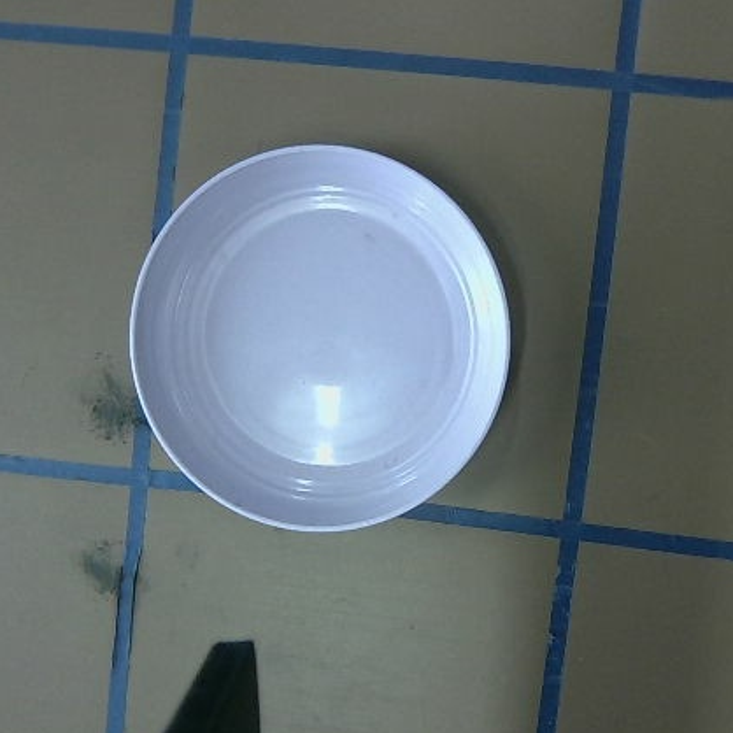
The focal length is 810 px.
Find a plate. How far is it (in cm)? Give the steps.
Position in the image: (320, 318)
Edges: (319, 146), (319, 530)
Size in pixels = 530 - 146 = 384 px
Real size ≈ 20.0 cm
Depth = focal length · real size / size in pixels = 810 · 20.0 / 384 = 42.2 cm
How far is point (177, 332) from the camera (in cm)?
43.9
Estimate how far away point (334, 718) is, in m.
0.451
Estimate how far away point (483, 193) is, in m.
0.435
